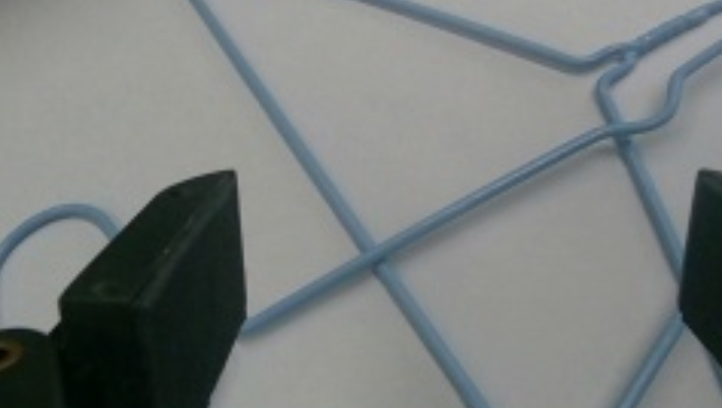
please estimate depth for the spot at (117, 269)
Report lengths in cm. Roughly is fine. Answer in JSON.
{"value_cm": 7}
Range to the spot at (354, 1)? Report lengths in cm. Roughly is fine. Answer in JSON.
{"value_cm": 28}
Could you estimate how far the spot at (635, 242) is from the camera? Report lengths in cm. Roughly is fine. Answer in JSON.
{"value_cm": 19}
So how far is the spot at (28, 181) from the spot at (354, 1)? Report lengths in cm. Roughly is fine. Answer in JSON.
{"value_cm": 15}
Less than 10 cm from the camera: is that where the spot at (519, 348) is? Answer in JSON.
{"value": false}
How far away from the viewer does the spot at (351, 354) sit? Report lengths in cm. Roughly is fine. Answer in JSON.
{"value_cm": 19}
